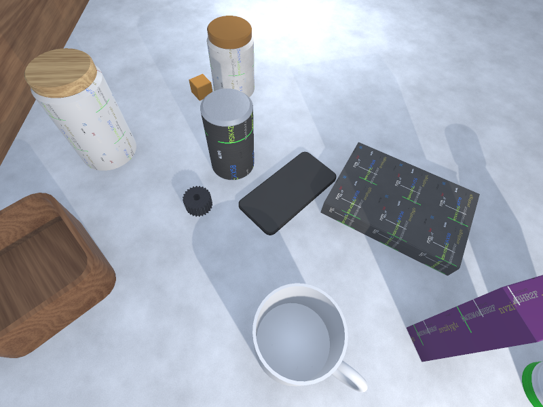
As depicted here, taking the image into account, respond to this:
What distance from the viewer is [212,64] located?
1.681 feet

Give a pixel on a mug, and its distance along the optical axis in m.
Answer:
(303, 338), 0.369 m

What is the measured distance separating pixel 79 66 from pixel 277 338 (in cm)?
39.4

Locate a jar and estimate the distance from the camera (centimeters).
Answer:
(81,107), 37.9 centimeters

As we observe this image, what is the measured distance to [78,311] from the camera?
366mm

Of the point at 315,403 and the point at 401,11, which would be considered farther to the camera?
the point at 401,11

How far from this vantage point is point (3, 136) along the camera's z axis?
1.861 ft

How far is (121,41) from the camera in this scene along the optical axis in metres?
0.648

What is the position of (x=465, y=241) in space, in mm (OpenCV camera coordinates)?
(252, 50, 412)

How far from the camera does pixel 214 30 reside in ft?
1.564

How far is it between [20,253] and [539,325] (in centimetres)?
54.5

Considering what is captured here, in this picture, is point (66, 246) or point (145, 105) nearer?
point (66, 246)

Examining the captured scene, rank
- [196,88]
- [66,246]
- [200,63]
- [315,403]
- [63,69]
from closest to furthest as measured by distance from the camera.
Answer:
1. [315,403]
2. [63,69]
3. [66,246]
4. [196,88]
5. [200,63]

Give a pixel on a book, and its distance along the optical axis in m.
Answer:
(403,207), 0.435 m

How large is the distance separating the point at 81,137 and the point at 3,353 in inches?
10.15

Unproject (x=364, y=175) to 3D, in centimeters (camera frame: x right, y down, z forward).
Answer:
(13.5, -4.1, 46.0)

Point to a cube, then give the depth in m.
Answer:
[200, 86], 0.546 m

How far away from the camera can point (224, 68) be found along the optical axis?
1.651 ft

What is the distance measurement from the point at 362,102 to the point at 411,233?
0.279 m

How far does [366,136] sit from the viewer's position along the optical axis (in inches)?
21.23

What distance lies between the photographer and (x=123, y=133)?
0.456 m
